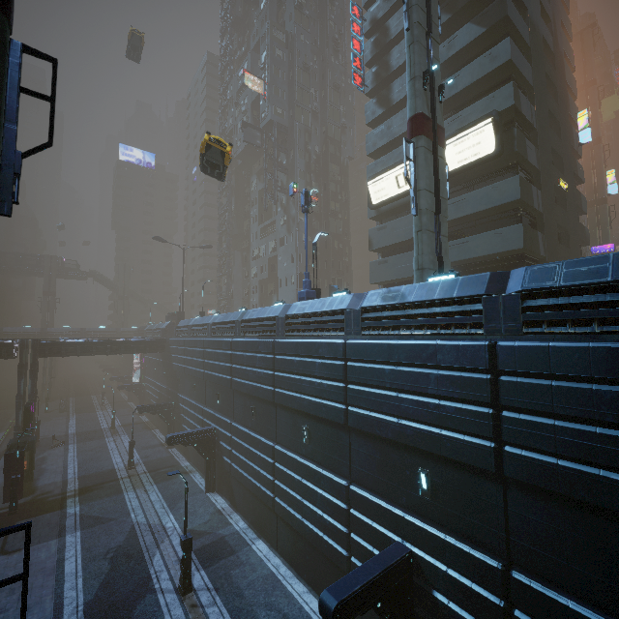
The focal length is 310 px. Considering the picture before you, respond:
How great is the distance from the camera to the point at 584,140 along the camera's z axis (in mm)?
27844

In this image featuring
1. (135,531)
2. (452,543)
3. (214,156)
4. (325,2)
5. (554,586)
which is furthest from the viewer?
(325,2)

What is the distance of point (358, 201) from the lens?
78250 millimetres

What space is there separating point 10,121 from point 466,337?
1205cm

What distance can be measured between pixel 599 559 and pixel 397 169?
2447 centimetres

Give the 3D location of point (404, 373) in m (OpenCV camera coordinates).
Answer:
(3.37, 2.27, 10.95)

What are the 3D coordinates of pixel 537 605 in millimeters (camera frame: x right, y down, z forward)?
(5632, 7330, 7652)

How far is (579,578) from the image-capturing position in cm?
721

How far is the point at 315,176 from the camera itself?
155ft

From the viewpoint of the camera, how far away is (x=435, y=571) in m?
9.76

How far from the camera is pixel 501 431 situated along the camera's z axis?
8508mm

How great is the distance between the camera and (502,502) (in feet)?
28.0

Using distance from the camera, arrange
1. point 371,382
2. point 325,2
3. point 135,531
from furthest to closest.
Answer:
point 325,2
point 135,531
point 371,382

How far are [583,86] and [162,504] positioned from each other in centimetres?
7433

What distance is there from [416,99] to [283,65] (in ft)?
135

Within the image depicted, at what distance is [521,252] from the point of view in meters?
19.5

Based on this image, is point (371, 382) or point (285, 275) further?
point (285, 275)

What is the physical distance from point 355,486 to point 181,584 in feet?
33.0

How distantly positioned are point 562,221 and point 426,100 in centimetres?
1696

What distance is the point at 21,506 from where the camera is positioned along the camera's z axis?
22500 millimetres

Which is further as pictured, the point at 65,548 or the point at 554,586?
the point at 65,548

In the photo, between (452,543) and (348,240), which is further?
(348,240)

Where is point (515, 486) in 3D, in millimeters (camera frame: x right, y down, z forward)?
(5520, 4741, 8312)
